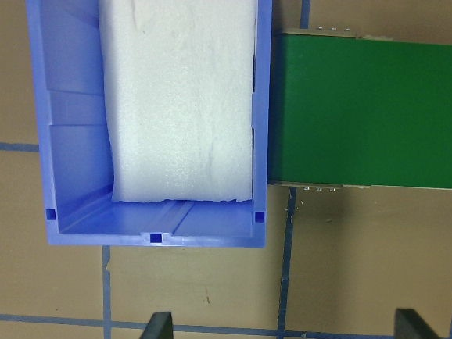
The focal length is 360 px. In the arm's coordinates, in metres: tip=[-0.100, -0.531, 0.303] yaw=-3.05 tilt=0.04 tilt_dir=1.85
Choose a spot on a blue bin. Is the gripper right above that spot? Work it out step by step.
Blue bin: pixel (82, 216)
Spot straight below the gripper: (266, 223)
Error right in the image ~ -0.186 m
Error up in the image ~ 0.002 m
Image right, in the arm's axes = (cos(yaw), sin(yaw)) = (cos(-3.05), sin(-3.05)) = (-0.996, -0.091)
Image up, in the arm's axes = (-sin(yaw), cos(yaw)) = (0.091, -0.996)
Move = error right * image right + error up * image up = -0.186 * (-0.996, -0.091) + 0.002 * (0.091, -0.996) = (0.185, 0.015) m
Goal = tip + move = (-0.100, -0.531) + (0.185, 0.015) = (0.085, -0.516) m
Distance to move = sqrt(0.185**2 + 0.015**2) = 0.186 m
Lined up (within 0.02 m)? 0.186 >= 0.02, so no
